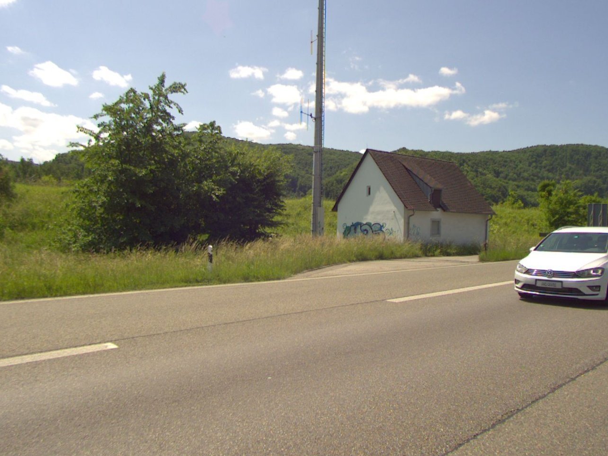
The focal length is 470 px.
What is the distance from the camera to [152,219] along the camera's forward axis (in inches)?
823

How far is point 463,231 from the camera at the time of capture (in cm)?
3558

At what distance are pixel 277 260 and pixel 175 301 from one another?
7.55 metres

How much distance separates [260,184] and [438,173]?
52.1 feet

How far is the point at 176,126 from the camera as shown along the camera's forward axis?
72.3 ft

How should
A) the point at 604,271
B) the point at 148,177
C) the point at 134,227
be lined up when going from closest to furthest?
the point at 604,271
the point at 148,177
the point at 134,227

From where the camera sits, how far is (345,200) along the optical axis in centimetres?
3627

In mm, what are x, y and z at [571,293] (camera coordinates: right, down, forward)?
(5190, 1232, 9447)

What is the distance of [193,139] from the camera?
2376 cm

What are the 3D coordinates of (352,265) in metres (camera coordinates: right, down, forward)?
(2.03, 1.54, 19.97)

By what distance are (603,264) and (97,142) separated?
20.5m

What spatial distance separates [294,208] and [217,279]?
1129 inches

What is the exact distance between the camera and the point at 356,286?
12098mm

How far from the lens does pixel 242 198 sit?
27045 millimetres

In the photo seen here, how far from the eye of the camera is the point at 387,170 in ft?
108

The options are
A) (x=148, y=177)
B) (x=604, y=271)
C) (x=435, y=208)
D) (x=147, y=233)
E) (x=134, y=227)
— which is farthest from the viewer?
(x=435, y=208)

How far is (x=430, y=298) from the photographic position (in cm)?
1003

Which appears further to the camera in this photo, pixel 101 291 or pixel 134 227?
pixel 134 227

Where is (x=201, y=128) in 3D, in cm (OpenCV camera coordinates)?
(-536, -504, 2443)

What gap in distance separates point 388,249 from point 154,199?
43.6ft

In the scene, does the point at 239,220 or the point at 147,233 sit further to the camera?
the point at 239,220

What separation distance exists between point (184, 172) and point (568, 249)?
18226mm

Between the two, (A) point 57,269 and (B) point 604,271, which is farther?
(A) point 57,269
